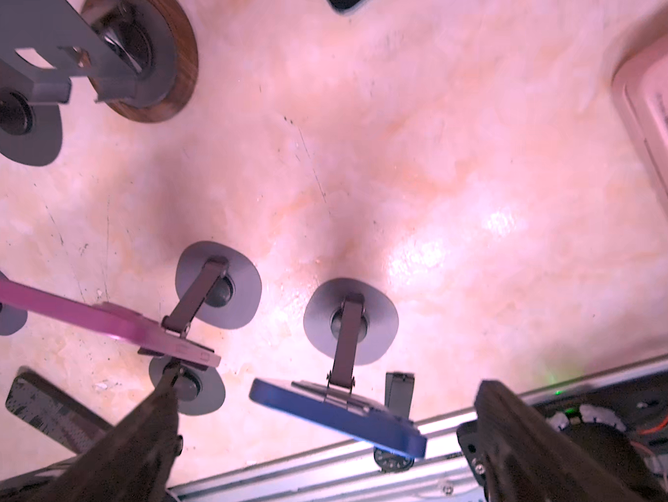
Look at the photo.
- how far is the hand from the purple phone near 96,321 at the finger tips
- My estimate: 0.091 metres.
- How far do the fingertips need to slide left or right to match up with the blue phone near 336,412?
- For the blue phone near 336,412: 0.004 metres right.
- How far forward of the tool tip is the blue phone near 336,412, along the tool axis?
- Roughly 0.016 metres.
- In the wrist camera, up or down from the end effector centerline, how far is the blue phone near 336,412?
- Around 0.023 metres down, I think.
